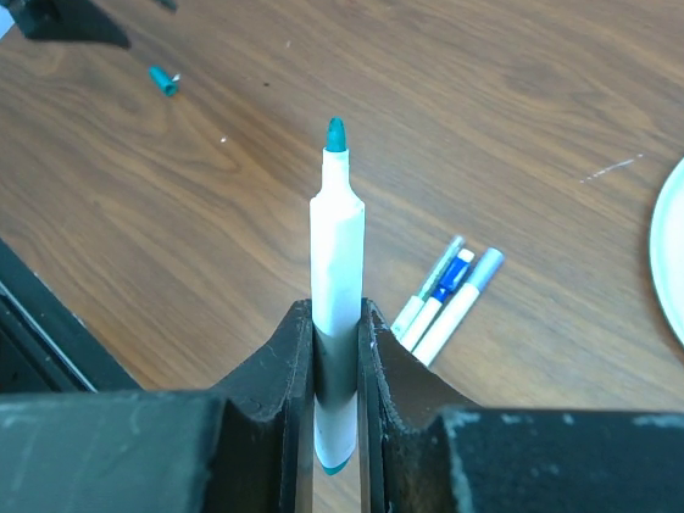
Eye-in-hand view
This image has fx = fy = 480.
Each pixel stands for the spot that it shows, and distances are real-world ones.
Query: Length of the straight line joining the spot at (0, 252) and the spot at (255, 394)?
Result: 46.7 cm
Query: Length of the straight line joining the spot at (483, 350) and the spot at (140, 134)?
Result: 34.6 cm
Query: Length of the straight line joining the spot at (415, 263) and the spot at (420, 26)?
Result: 20.4 cm
